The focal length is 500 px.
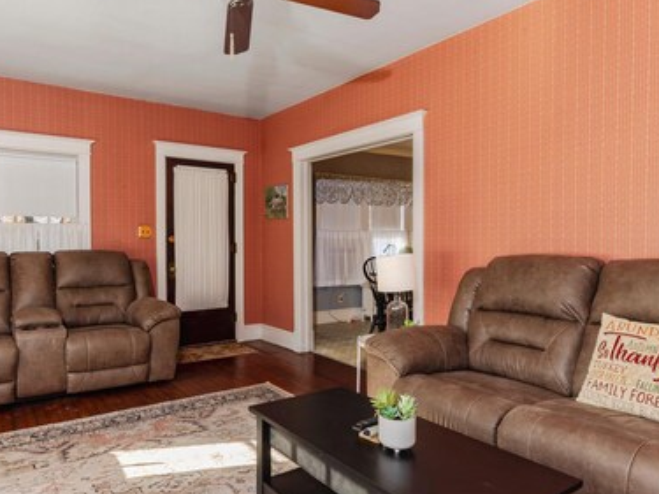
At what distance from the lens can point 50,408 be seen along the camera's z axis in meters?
3.38

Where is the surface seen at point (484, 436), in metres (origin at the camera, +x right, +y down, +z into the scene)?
(0.66, 0.82, 2.20)

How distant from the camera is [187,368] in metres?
4.50

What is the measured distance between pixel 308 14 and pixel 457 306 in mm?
2085

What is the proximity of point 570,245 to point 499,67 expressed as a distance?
126 centimetres

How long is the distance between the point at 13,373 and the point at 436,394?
2.95 metres

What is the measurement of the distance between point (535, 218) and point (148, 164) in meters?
3.75

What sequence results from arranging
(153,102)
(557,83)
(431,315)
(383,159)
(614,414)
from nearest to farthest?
(614,414) → (557,83) → (431,315) → (153,102) → (383,159)

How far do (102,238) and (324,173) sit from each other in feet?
10.6

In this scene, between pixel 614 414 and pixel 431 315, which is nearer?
pixel 614 414

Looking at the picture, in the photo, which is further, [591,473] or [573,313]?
[573,313]

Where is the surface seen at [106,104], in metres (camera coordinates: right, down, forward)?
(-2.25, -1.42, 4.85)

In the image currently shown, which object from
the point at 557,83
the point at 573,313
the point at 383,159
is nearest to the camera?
the point at 573,313

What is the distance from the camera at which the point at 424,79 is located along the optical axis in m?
3.92

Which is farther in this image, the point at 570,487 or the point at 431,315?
the point at 431,315

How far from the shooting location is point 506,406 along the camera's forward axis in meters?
2.22

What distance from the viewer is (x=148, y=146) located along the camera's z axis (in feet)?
16.8

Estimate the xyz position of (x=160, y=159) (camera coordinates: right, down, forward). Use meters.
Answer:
(-1.81, -0.93, 5.18)

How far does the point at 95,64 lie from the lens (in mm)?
4010

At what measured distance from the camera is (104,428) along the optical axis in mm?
3020

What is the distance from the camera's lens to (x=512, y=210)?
11.1 ft

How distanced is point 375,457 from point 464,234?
229 centimetres

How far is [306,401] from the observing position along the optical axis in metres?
2.21
